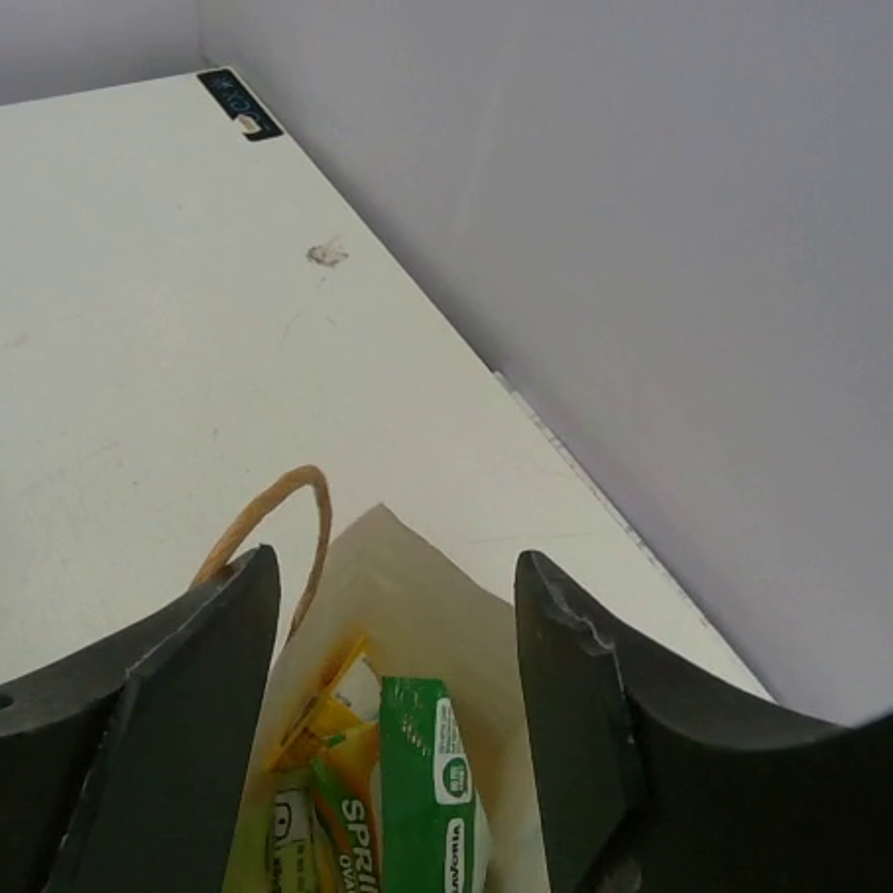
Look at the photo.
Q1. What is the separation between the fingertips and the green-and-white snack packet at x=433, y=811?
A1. approx 0.094m

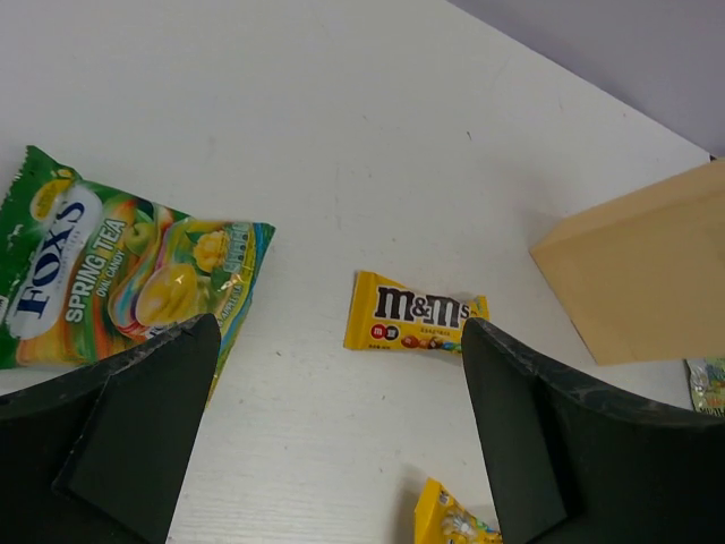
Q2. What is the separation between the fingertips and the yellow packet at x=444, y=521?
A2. approx 0.253m

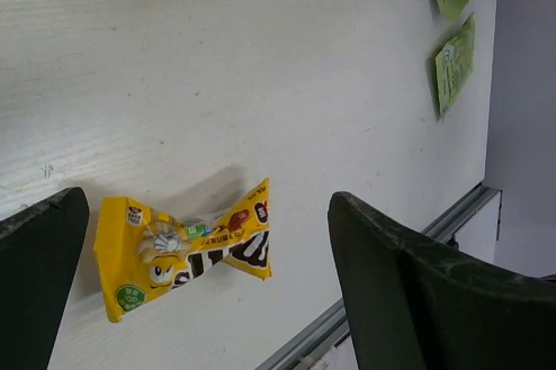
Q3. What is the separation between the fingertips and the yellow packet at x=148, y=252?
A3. approx 0.084m

